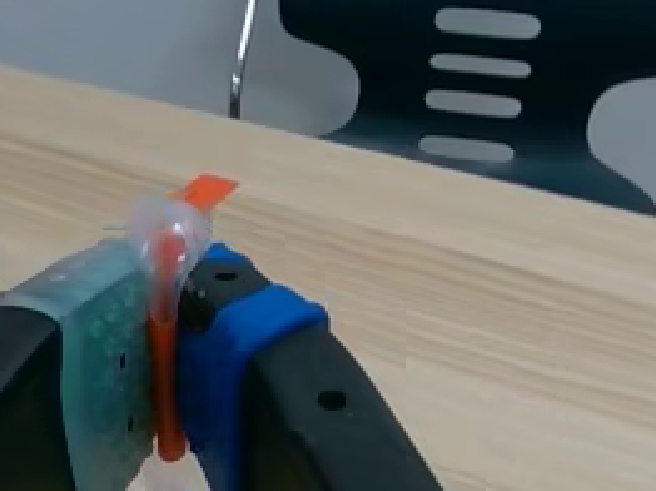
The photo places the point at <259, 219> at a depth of 42.0 cm.
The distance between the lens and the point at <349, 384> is 9.1 cm.
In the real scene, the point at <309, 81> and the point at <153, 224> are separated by 102.1 cm, point to point.
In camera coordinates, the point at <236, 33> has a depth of 109.3 cm.
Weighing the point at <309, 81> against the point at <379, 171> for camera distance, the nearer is the point at <379, 171>.
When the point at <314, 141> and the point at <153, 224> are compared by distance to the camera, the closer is the point at <153, 224>.
